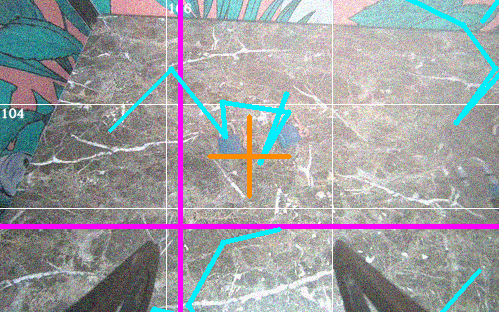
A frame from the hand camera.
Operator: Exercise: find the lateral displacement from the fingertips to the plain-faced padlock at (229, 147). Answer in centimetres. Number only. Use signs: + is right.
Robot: -2.3
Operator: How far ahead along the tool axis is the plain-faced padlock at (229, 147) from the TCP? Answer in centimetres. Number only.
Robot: 20.7
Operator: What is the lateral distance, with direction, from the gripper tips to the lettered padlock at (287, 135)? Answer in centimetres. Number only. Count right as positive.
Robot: 7.8
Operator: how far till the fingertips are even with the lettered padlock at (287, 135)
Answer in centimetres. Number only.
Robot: 22.0
